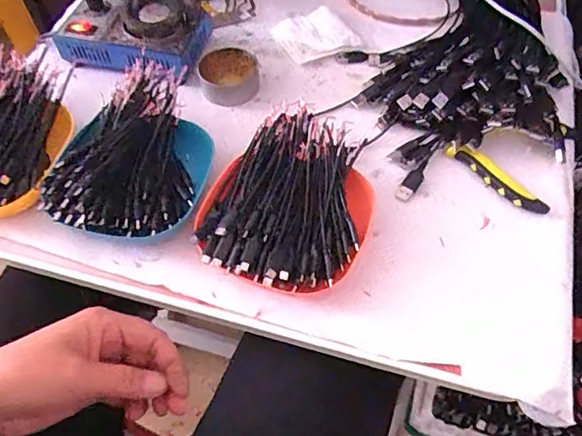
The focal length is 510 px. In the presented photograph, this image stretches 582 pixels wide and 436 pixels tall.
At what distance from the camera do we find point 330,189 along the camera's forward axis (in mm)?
439

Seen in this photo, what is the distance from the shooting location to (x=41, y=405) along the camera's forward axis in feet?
1.01

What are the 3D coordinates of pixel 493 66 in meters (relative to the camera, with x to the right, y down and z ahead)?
(0.204, -0.153, 0.509)

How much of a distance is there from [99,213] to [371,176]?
0.25m

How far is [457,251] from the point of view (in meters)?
0.45

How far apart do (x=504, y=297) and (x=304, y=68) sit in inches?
12.87

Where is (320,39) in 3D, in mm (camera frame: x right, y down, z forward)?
(34, -209, 592)

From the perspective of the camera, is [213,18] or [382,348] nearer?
[382,348]

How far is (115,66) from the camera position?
1.839ft

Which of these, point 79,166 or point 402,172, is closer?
point 79,166

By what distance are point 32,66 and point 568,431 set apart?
31.27 inches

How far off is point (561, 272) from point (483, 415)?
0.39m

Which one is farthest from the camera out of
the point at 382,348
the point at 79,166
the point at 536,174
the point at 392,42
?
the point at 392,42

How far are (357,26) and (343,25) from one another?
0.02 metres

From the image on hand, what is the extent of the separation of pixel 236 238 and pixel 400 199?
0.544 ft

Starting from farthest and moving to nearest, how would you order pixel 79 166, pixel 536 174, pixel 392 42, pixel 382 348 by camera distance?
pixel 392 42 → pixel 536 174 → pixel 79 166 → pixel 382 348

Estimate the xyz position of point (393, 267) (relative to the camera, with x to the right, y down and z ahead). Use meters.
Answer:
(0.089, 0.043, 0.438)

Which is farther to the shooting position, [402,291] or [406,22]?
[406,22]

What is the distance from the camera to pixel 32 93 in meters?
0.50

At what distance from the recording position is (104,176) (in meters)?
0.43

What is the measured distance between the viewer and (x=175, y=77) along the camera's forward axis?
497 mm

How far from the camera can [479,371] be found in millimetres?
383

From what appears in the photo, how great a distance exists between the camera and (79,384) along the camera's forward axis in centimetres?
31.2
